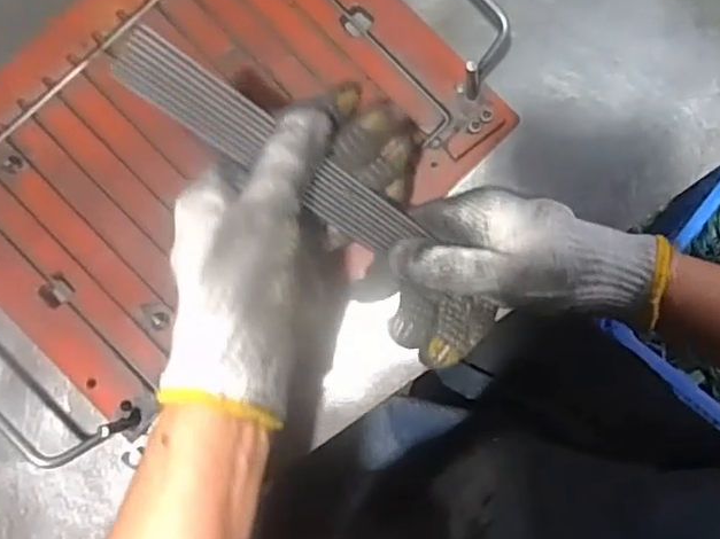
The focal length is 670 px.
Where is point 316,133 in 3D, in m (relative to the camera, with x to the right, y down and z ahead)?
(-0.017, -0.064, 0.323)

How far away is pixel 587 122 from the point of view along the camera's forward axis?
0.414 m

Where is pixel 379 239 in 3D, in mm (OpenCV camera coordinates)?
(13, -16, 357)

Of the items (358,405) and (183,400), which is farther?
(358,405)

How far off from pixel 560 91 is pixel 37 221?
33.3 centimetres

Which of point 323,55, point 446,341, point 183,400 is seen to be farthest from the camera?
point 323,55

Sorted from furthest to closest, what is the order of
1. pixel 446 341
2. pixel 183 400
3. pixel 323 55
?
pixel 323 55
pixel 446 341
pixel 183 400

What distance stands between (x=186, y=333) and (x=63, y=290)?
177 mm

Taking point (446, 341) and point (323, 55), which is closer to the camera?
point (446, 341)

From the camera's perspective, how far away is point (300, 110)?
12.89 inches

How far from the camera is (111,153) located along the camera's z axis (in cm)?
45.0

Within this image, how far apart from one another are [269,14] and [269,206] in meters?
0.182

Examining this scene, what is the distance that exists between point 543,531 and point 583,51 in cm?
29.8

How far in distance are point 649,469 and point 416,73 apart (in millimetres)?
269

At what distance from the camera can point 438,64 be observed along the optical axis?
0.420 meters

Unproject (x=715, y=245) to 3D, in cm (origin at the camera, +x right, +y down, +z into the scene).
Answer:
(58.0, -3.8, 100.6)

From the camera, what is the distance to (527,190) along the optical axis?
420 mm

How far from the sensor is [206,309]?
0.302 metres

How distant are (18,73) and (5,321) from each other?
0.500ft

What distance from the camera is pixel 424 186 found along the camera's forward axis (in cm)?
41.5

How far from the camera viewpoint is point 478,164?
16.30 inches

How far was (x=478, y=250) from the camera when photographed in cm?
33.7
